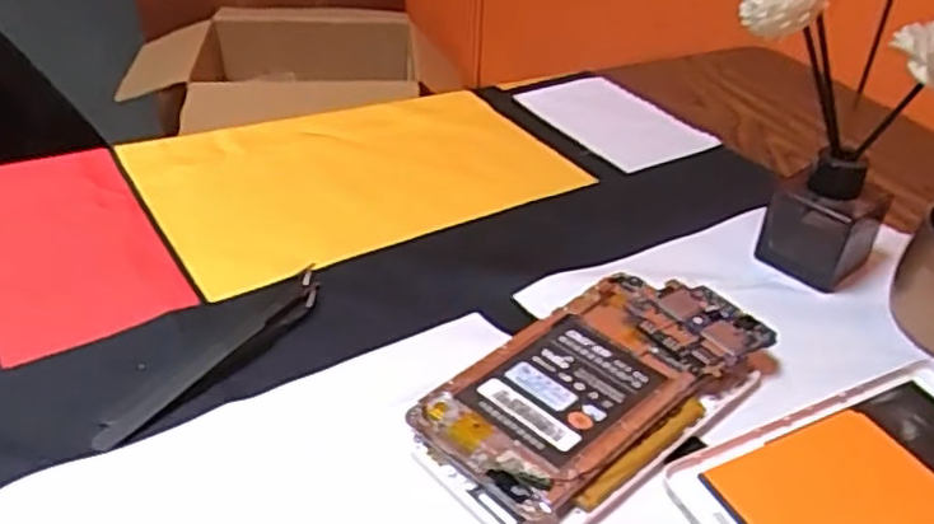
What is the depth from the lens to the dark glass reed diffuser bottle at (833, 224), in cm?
41.6
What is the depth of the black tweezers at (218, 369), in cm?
36.0
